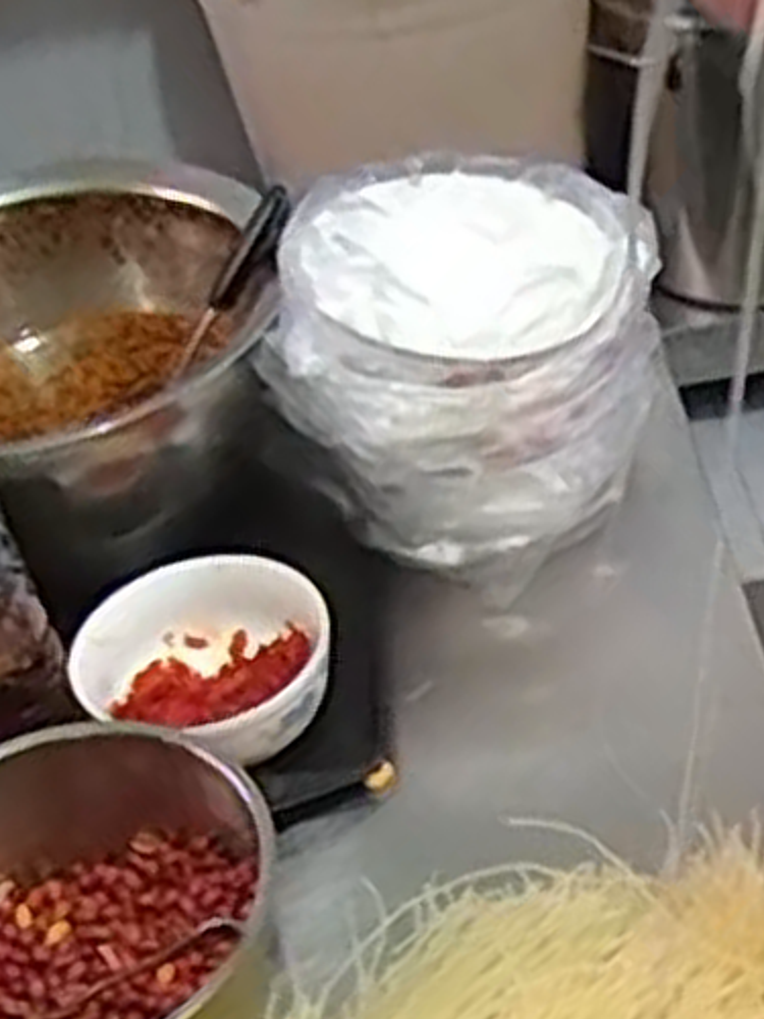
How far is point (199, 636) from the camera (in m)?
0.78
